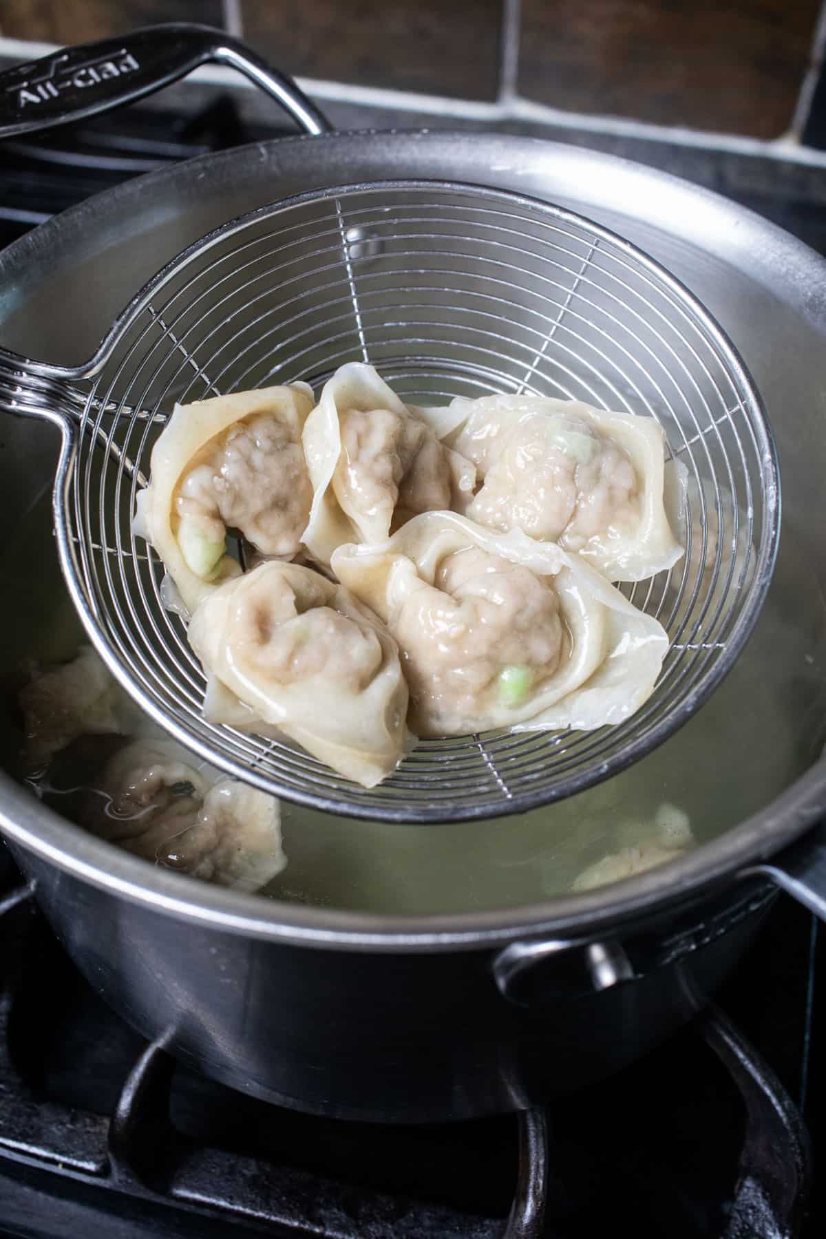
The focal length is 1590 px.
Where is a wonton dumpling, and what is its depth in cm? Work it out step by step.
Pixel: (504, 630)
Endpoints: (333, 560), (653, 687)
Span in pixels = sqrt((653 - 333)^2 + (687 - 560)^2) = 344 px
Real span: about 6.3 cm
Depth = focal length * real span / span in pixels = 1590 * 6.3 / 344 = 29.1 cm
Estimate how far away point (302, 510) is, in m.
0.307
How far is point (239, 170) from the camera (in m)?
0.314
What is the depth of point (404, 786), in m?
0.285
